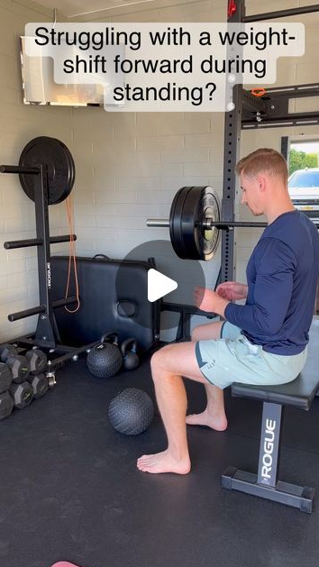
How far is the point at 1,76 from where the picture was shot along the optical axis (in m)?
3.10

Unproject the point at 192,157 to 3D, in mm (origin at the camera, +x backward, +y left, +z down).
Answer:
(-3291, -228, -874)

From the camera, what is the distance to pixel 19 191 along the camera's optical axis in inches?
130

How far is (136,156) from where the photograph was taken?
3.51 meters

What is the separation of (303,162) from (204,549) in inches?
89.2

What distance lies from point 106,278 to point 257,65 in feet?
5.47

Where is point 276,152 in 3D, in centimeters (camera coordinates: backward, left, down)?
(-160, -39, -44)

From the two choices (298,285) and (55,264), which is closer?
(298,285)

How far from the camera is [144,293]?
310 centimetres

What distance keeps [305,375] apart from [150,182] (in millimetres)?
2172

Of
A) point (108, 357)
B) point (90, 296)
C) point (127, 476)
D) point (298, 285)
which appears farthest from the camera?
point (90, 296)

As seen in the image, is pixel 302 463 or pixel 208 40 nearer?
pixel 302 463

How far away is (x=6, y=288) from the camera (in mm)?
3283

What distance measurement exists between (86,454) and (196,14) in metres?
2.79

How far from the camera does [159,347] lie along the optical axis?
11.1 ft

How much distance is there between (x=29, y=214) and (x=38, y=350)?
1140 millimetres

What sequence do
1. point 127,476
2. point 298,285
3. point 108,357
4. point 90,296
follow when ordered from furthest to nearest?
point 90,296 > point 108,357 > point 127,476 > point 298,285

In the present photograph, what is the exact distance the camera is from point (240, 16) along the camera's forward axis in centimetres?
227

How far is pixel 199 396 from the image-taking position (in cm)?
261

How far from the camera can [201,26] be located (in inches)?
123

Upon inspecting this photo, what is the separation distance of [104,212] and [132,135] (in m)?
0.61

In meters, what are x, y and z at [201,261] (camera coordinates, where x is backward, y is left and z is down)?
(-3.42, -0.30, -0.16)
